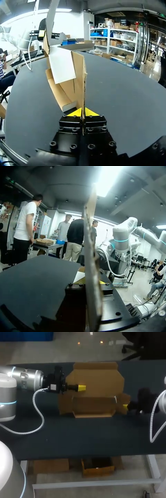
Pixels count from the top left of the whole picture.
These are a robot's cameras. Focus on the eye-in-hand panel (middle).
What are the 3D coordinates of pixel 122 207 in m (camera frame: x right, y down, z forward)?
(1.796, -1.948, 2.603)

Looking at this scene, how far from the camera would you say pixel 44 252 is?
190.2 cm

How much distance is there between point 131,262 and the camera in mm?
1681

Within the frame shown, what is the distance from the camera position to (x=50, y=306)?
0.186 m

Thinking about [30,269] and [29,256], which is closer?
[30,269]

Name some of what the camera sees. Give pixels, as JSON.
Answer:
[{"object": "card", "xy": [91, 252]}]

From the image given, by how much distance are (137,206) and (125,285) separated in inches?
135.39

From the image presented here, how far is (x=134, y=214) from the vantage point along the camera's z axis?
3.146 meters

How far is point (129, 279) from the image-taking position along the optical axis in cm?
174.8

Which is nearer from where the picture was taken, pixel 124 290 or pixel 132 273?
pixel 124 290

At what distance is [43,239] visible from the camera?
161.8 cm

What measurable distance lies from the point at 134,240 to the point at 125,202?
6.649ft

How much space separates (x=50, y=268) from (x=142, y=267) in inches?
209.84

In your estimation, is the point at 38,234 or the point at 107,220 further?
the point at 107,220

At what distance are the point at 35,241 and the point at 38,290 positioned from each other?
56.71 inches

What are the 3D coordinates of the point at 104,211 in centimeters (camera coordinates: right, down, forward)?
(129.4, -240.8, 401.7)

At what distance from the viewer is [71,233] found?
1508mm

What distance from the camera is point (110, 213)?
3803 millimetres
